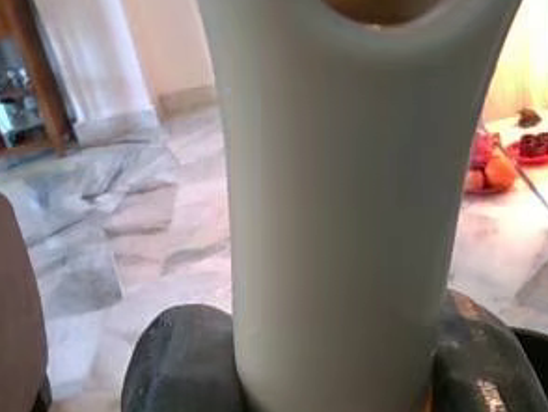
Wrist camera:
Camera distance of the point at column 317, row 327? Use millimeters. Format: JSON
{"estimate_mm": 66}
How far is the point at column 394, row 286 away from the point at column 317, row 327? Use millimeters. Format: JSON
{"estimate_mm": 8}
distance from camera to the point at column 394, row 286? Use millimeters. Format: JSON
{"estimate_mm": 66}
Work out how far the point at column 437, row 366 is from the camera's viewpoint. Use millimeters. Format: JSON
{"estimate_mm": 76}
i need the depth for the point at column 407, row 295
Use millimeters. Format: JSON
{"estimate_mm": 67}
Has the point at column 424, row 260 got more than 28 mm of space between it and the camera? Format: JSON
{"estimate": true}
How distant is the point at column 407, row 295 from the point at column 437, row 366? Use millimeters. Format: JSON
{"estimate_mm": 13}
